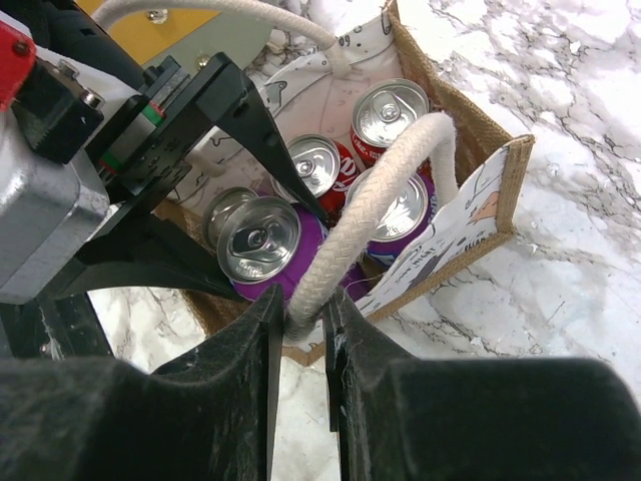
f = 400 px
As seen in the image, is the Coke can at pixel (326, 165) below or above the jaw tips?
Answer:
Above.
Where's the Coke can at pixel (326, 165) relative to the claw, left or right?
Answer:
Right.
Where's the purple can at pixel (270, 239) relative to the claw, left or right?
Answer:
Left.
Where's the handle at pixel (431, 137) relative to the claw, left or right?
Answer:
Right.
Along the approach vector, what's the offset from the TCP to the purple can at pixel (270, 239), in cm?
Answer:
6.2 cm.
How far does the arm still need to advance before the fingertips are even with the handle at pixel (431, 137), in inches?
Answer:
0.9 in.
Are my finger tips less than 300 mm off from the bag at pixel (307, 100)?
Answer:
Yes.
